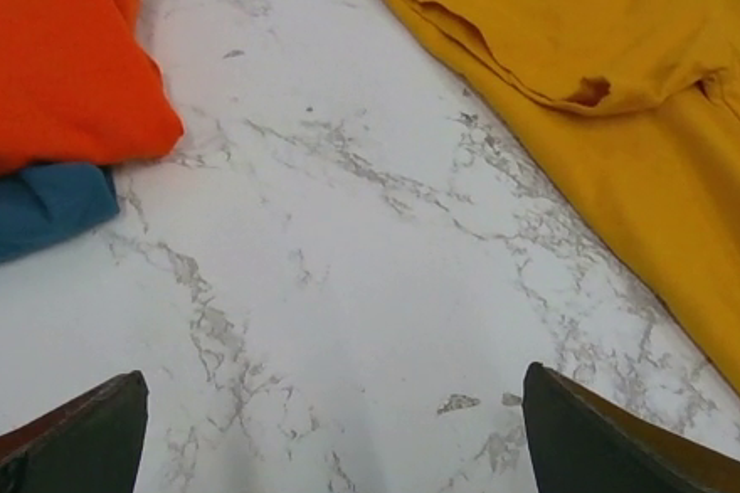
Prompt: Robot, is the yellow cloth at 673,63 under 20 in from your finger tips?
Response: Yes

